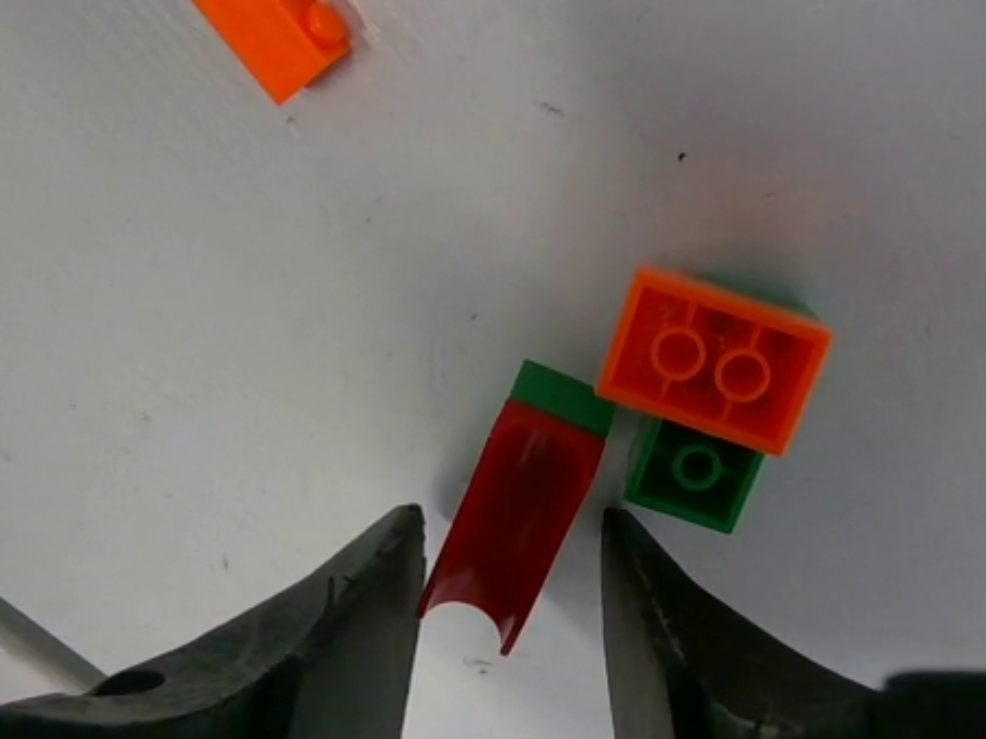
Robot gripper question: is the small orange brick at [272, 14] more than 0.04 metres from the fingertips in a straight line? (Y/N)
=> Y.
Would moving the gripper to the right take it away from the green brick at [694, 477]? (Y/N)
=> N.
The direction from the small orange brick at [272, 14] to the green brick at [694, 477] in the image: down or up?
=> down
